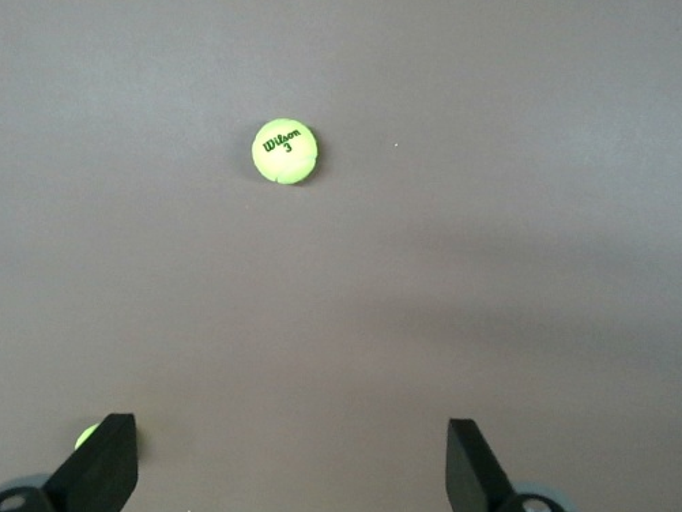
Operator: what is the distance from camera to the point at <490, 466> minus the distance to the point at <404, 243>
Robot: about -19.2 inches
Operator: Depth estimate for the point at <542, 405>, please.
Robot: about 25.5 inches
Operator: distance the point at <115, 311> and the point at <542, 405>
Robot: about 20.9 inches
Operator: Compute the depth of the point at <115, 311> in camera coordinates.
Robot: about 24.9 inches
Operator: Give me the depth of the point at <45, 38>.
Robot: about 22.7 inches
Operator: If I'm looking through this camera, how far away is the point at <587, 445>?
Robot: about 25.8 inches
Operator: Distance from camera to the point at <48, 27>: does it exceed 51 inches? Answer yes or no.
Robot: no
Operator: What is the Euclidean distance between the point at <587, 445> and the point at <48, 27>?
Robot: about 31.6 inches
